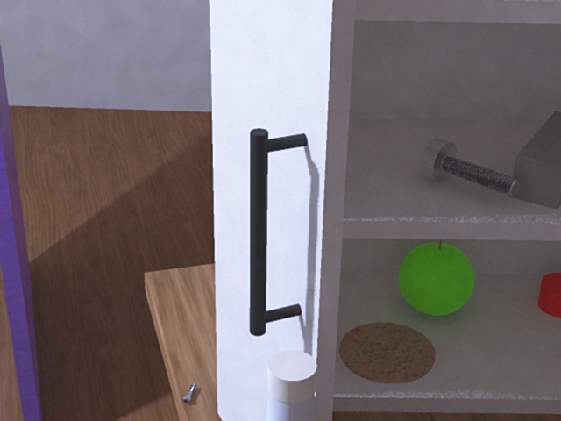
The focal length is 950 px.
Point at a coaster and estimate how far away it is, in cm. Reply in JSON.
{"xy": [387, 353], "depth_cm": 93.9}
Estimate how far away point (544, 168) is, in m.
0.808
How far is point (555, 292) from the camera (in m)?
0.995
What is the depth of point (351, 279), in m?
1.063
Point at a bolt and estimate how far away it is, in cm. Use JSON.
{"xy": [448, 163], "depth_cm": 84.2}
